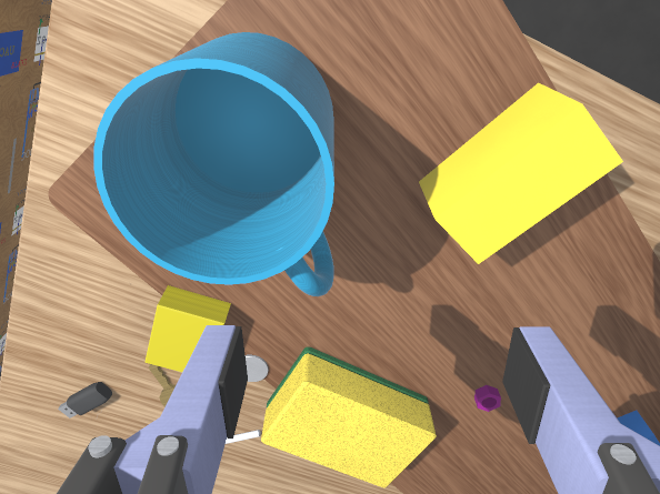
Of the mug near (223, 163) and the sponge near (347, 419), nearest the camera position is the mug.
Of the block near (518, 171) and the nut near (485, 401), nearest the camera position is the block.
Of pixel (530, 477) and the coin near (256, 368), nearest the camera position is the coin near (256, 368).
